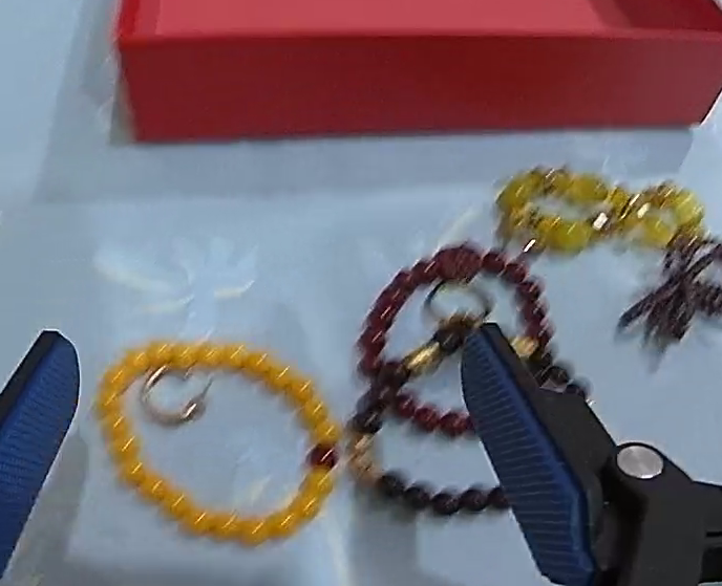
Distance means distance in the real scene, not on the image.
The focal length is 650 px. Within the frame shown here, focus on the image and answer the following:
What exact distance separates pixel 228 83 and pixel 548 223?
0.118 m

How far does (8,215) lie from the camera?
0.646ft

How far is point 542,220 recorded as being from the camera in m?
0.216

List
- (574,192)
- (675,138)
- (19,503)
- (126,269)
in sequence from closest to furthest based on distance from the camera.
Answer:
1. (19,503)
2. (126,269)
3. (574,192)
4. (675,138)

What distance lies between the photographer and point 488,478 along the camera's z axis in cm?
17.8

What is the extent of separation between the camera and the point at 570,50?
203 millimetres

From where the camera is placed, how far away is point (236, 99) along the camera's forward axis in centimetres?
20.2

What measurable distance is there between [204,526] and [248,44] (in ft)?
0.458

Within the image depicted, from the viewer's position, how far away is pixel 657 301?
0.675 feet

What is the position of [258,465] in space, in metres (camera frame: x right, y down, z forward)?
(-0.027, 0.048, 0.173)

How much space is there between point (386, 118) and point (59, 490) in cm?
16.1

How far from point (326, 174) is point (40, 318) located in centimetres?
10.8

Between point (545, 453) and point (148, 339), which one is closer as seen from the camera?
point (545, 453)

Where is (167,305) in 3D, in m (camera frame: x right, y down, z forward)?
(-0.058, 0.005, 0.191)

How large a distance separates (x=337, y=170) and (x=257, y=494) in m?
0.114

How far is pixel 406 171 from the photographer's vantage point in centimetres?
22.6

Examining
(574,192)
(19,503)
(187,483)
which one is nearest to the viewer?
(19,503)

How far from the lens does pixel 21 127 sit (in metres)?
0.215

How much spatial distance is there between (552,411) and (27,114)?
21.7cm

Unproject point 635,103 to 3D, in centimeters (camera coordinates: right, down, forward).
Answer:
(11.1, -7.0, 23.3)

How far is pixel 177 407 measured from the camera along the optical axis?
17.7 cm

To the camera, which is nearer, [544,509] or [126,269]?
[544,509]

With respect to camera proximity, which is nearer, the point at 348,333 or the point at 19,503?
the point at 19,503
